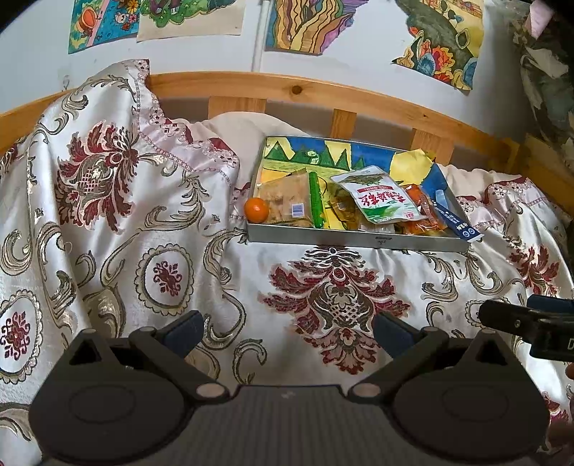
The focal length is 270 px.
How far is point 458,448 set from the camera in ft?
0.11

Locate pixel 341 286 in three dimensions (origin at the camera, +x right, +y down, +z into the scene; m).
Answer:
(0.059, 0.042, 0.294)

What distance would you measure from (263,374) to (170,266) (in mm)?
133

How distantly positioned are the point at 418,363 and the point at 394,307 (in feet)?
0.75

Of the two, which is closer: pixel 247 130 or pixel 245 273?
pixel 245 273

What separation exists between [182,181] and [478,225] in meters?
0.51

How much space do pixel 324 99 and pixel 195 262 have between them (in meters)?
0.40

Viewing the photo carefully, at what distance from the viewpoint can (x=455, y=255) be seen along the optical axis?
34.9cm

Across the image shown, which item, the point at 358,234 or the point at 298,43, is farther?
the point at 298,43

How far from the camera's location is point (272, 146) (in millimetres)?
491

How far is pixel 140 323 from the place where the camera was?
0.18 metres

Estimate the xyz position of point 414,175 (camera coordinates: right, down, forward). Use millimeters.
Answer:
(255, -152, 486)

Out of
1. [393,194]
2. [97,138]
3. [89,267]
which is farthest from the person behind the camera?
[393,194]

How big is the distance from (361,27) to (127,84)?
1.578 ft

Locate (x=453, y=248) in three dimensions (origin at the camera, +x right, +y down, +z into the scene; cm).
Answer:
(25.2, -0.2, 35.2)

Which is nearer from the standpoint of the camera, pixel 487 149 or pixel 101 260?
pixel 101 260

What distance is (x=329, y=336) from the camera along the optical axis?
0.810ft

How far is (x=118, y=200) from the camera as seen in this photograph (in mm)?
272

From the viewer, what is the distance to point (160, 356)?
0.235 ft

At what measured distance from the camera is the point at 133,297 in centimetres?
19.2

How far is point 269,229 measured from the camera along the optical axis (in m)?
0.34

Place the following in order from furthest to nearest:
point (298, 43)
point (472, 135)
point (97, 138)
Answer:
1. point (472, 135)
2. point (298, 43)
3. point (97, 138)

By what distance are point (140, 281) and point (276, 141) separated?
0.39m
